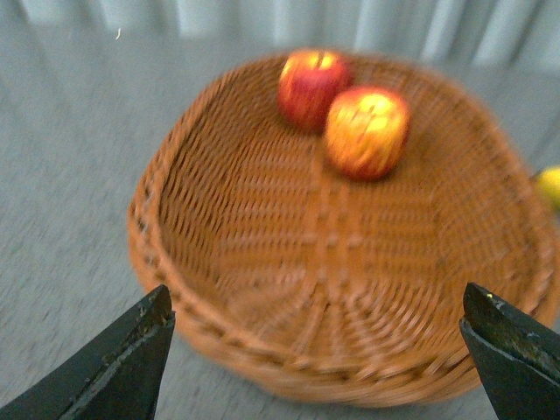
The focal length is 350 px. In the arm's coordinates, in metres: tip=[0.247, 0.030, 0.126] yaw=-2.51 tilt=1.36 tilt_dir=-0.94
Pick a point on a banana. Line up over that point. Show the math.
Banana: at (547, 179)
Going straight down, the gripper lands at: (299, 367)
Gap right in the picture: about 0.220 m
Gap up in the picture: about 0.177 m
Picture right, in the arm's axes = (cos(yaw), sin(yaw)) = (cos(-2.51), sin(-2.51)) = (-0.807, -0.590)
Picture up, in the arm's axes = (-sin(yaw), cos(yaw)) = (0.590, -0.807)
Move = gap right * picture right + gap up * picture up = 0.220 * (-0.807, -0.590) + 0.177 * (0.590, -0.807) = (-0.073, -0.273) m
New position = tip + move = (0.247, 0.030) + (-0.073, -0.273) = (0.174, -0.243) m
Distance to move = sqrt((-0.073)^2 + (-0.273)^2) = 0.283 m
Lined up before the move (within 0.02 m)? 0.283 >= 0.02, so no
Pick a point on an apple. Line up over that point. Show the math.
Apple: at (313, 76)
Going straight down, the gripper lands at: (299, 367)
Gap right in the picture: about 0.022 m
Gap up in the picture: about 0.249 m
Picture right, in the arm's axes = (cos(yaw), sin(yaw)) = (cos(-2.51), sin(-2.51)) = (-0.807, -0.590)
Picture up, in the arm's axes = (-sin(yaw), cos(yaw)) = (0.590, -0.807)
Move = gap right * picture right + gap up * picture up = 0.022 * (-0.807, -0.590) + 0.249 * (0.590, -0.807) = (0.129, -0.214) m
New position = tip + move = (0.247, 0.030) + (0.129, -0.214) = (0.376, -0.184) m
Distance to move = sqrt(0.129^2 + (-0.214)^2) = 0.250 m
Lined up before the move (within 0.02 m)? 0.250 >= 0.02, so no
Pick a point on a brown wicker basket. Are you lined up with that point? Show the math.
Brown wicker basket: at (318, 282)
Going straight down, the gripper lands at: (299, 367)
Gap right in the picture: about 0.019 m
Gap up in the picture: about 0.084 m
Picture right, in the arm's axes = (cos(yaw), sin(yaw)) = (cos(-2.51), sin(-2.51)) = (-0.807, -0.590)
Picture up, in the arm's axes = (-sin(yaw), cos(yaw)) = (0.590, -0.807)
Move = gap right * picture right + gap up * picture up = 0.019 * (-0.807, -0.590) + 0.084 * (0.590, -0.807) = (0.034, -0.079) m
New position = tip + move = (0.247, 0.030) + (0.034, -0.079) = (0.281, -0.049) m
Distance to move = sqrt(0.034^2 + (-0.079)^2) = 0.086 m
Lined up (within 0.02 m)? 0.086 >= 0.02, so no
